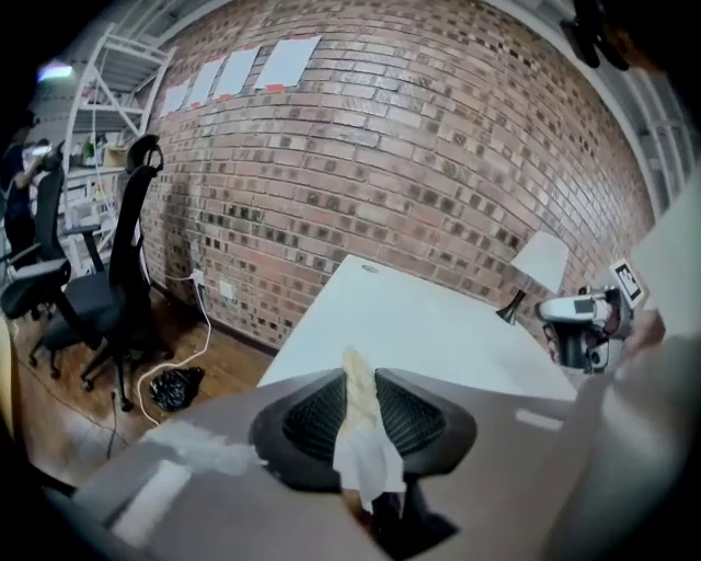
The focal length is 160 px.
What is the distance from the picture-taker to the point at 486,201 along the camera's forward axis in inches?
18.66

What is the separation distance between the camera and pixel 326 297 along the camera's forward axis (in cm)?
32.2

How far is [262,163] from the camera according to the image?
20.35 inches

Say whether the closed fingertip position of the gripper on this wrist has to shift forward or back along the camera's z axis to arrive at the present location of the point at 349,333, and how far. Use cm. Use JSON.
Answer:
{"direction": "forward", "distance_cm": 14.2}

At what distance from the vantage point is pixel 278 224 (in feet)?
2.007

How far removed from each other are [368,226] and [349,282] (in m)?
0.273

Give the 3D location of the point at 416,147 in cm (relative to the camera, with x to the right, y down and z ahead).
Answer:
(20.7, -46.9, 44.3)

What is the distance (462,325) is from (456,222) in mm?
376

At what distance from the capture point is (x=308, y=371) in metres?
0.175

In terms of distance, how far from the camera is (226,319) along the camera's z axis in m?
0.882

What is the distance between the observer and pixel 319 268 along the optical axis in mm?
669

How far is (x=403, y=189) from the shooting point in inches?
20.05

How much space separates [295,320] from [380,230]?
0.587 meters

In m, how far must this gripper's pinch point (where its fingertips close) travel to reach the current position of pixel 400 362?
0.142

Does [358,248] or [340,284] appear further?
[358,248]

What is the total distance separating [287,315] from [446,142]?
98.4cm

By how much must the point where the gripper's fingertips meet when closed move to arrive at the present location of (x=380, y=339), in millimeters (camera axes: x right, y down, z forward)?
(33, 33, 151)

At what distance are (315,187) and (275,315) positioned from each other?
0.631 meters

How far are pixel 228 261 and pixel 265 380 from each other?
0.812 m

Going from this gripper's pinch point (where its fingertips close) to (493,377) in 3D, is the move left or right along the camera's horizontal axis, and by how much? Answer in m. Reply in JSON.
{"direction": "right", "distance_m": 0.248}

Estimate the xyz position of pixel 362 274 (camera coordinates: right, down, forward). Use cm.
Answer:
(1.9, -3.4, 47.9)

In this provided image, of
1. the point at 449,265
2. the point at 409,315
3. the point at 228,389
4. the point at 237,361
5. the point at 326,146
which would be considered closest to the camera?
the point at 409,315

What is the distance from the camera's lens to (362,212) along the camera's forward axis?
1.838 ft

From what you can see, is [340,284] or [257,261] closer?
[340,284]

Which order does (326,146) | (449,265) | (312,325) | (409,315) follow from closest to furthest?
(312,325) → (409,315) → (326,146) → (449,265)

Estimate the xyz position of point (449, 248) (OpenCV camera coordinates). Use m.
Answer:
(0.355, -0.144, 0.569)

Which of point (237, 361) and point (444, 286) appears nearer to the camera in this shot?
point (444, 286)
